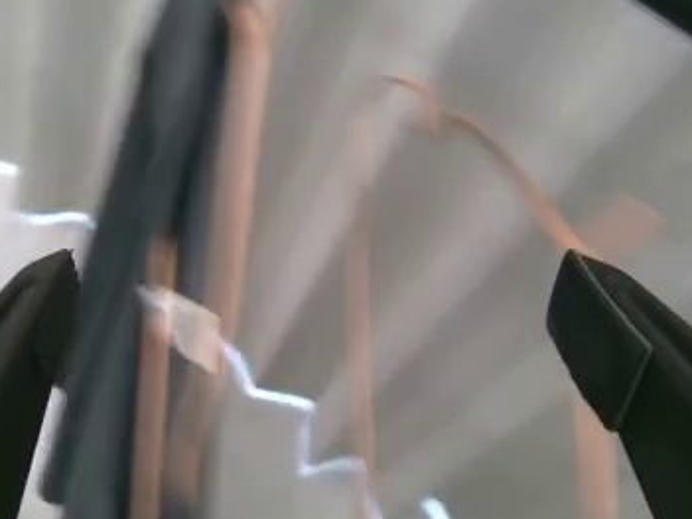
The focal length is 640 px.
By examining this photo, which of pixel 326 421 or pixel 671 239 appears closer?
pixel 671 239

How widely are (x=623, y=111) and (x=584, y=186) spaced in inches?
3.84

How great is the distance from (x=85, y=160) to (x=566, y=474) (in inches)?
41.28

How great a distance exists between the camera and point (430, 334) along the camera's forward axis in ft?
3.27

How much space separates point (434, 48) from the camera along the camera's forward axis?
79.4cm

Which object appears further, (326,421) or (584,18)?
(326,421)

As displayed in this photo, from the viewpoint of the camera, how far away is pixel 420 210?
91.9 cm

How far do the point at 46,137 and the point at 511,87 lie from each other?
2.975 ft

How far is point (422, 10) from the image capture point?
0.78 meters

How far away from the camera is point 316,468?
1.25 metres

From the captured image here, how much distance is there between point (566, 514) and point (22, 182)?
1.21 metres

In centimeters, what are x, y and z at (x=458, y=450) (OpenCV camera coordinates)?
(18.2, 31.8, 107.2)

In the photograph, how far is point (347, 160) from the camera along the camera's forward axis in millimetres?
941

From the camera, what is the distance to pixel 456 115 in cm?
81.7

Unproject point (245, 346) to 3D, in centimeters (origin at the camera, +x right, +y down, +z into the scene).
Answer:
(-21.0, 17.9, 129.4)

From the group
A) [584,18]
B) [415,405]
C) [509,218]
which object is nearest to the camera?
[584,18]

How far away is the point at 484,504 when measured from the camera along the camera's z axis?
1.14m

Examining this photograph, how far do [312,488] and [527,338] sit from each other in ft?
1.80

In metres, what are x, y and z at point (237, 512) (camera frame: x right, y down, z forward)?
(-0.200, 0.462, 1.130)

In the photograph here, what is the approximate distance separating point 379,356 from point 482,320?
20.3 cm

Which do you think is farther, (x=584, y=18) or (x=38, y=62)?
(x=38, y=62)

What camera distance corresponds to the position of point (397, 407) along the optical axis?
111.9 centimetres

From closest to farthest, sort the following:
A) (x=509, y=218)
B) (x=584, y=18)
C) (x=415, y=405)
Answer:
(x=584, y=18), (x=509, y=218), (x=415, y=405)
